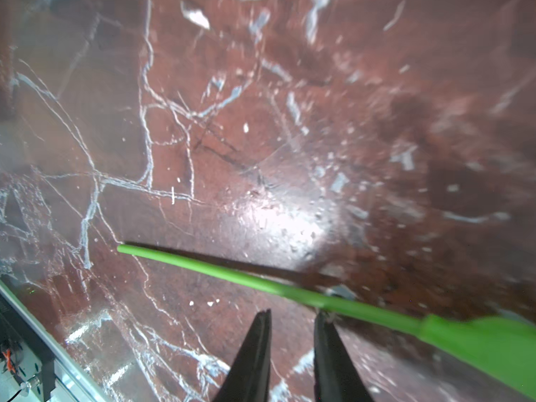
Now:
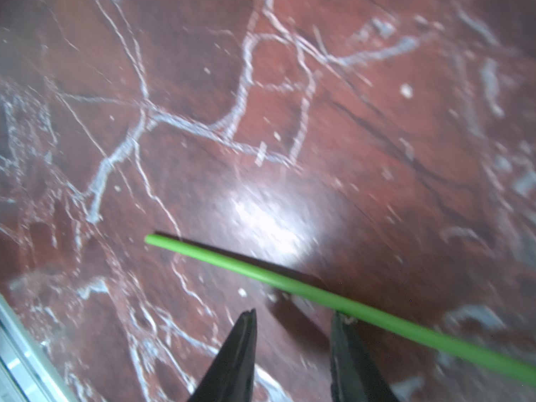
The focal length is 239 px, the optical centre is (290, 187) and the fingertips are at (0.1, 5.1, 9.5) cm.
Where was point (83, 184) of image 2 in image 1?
[75, 241]
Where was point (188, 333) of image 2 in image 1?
[168, 341]
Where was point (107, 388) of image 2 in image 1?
[131, 393]
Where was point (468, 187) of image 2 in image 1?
[304, 195]
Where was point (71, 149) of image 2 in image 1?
[61, 216]
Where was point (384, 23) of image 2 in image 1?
[219, 80]
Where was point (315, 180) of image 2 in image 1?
[210, 208]
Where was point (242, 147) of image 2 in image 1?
[160, 193]
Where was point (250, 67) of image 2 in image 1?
[148, 131]
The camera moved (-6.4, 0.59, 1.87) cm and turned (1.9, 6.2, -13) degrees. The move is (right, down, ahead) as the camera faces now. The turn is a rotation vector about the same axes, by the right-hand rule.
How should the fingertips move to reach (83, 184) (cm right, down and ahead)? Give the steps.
In image 1: (75, 241)
Lens distortion: small
Without the rotation = (75, 241) rotated by (-1.9, -6.2, 13) degrees = (13, 197)
Shift in x = 13 - 83 = -70 px
Pixels from centre = 13 - 290 = -277 px
Depth = (focal length * move right - pixels from centre * move ahead) / shift = (239 * (-6.4) - (-277) * 1.87) / (-70) = (-1529.6 - (-517.99)) / (-70) = -1011.61 / (-70) = 14.5 cm
Right of the camera = (x - centre x) * depth / focal length = (83 - 290) * 14.5 / 239 = -12.6 cm
Down from the camera = (y - centre y) * depth / focal length = (184 - 187) * 14.5 / 239 = -0.2 cm
From the fingertips = (right, down, depth) - fingertips = (-12.6, -0.2, 14.5) - (0.1, 5.1, 9.5) = (-12.7, -5.3, 5.0) cm
If I closed now, would that point be between the fingertips? no
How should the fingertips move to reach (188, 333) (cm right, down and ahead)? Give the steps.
In image 1: (168, 341)
Lens distortion: small
Without the rotation = (168, 341) rotated by (-1.9, -6.2, 13) degrees = (94, 327)
Shift in x = 94 - 188 = -94 px
Pixels from centre = 94 - 290 = -196 px
Depth = (focal length * move right - pixels from centre * move ahead) / shift = (239 * (-6.4) - (-196) * 1.87) / (-94) = (-1529.6 - (-366.52)) / (-94) = -1163.08 / (-94) = 12.4 cm
Right of the camera ~ -5.2 cm
Down from the camera ~ 7.1 cm
From the fingertips = (right, down, depth) - fingertips = (-5.2, 7.1, 12.4) - (0.1, 5.1, 9.5) = (-5.3, 2.0, 2.9) cm
If I closed now, would that point be between the fingertips? no
